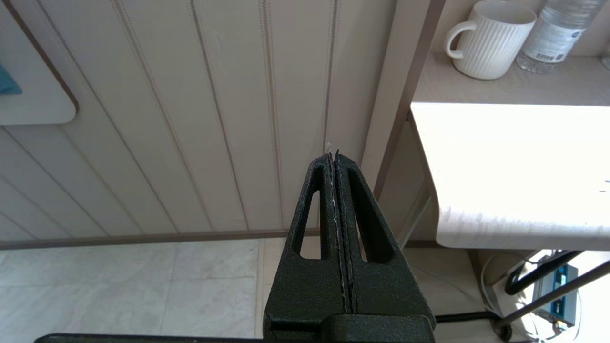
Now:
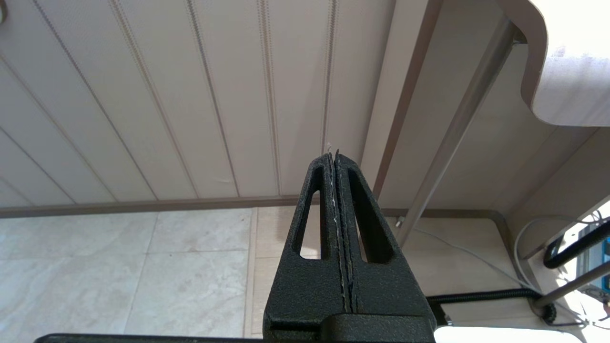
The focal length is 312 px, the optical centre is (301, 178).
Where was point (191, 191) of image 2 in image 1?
[207, 225]
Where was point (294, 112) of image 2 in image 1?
[296, 171]
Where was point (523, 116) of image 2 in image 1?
hidden
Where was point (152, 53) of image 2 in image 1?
[184, 133]
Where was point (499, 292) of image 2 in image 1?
[466, 315]
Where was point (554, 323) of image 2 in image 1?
[510, 341]
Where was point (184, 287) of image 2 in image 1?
[204, 310]
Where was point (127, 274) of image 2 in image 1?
[155, 298]
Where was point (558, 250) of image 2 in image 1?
[518, 278]
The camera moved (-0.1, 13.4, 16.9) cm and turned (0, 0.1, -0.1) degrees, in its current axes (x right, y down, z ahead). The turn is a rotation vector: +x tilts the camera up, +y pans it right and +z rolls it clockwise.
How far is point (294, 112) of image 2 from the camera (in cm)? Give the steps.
In image 1: (296, 171)
Lens distortion: small
Without the rotation = (296, 171) rotated by (0, -0.1, 0.1) degrees = (295, 171)
Shift in y = 171 − 112 = 59 px
Pixels from centre = 171 − 178 = -7 px
Depth = (focal length × move down − pixels from centre × move ahead) ÷ shift = (312 × 13.4 − (-7) × 16.9) ÷ 59 = (4180.8 − (-118.3)) ÷ 59 = 4299.1 ÷ 59 = 72.9 cm
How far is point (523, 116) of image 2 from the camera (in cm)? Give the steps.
In image 1: hidden, so can't triangulate
Estimated depth ≈ 67.9 cm
